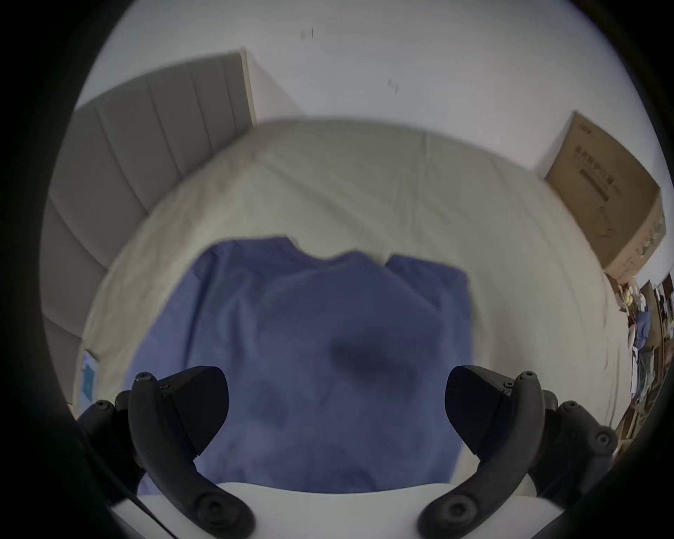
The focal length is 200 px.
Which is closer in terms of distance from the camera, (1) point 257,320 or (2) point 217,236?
(1) point 257,320

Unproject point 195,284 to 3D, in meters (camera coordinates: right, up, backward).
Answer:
(-0.214, -0.021, -0.250)

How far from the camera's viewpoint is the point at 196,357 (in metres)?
0.195

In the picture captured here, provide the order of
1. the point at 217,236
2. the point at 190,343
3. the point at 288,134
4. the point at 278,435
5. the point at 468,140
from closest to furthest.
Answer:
the point at 278,435, the point at 190,343, the point at 217,236, the point at 288,134, the point at 468,140

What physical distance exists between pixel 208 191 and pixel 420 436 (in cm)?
59.1

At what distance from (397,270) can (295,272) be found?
138 mm

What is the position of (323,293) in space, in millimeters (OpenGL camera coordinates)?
(-17, -28, -237)

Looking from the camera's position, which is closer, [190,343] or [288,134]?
[190,343]

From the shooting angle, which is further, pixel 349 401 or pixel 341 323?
pixel 341 323

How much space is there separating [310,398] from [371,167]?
0.465 meters

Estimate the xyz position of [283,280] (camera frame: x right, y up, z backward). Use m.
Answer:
(-0.067, -0.013, -0.244)

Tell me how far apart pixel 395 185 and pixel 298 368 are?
1.268 feet

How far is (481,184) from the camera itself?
435mm

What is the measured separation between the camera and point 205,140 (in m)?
0.437

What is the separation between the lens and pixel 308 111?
0.709m

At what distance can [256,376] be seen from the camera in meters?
0.179

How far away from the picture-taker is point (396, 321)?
0.209 m

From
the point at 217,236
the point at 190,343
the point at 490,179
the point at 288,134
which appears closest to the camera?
the point at 190,343

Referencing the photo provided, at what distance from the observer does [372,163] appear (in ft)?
1.458

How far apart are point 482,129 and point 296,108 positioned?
86.1 cm

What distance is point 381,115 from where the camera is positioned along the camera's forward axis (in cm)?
68.7

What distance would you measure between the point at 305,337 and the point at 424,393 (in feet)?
0.477

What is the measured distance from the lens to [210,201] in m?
0.365
